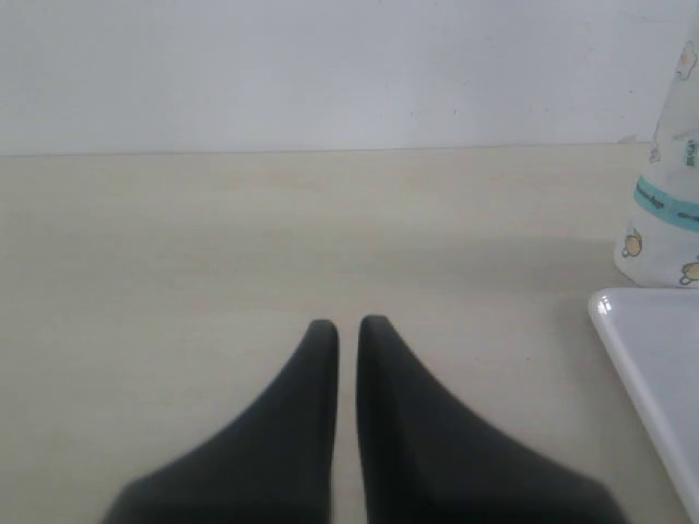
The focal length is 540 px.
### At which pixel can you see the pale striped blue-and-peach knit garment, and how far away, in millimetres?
I can't tell, because I don't see any pale striped blue-and-peach knit garment.

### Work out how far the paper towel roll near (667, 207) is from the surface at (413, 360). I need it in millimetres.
380 millimetres

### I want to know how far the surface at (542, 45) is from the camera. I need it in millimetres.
610 millimetres

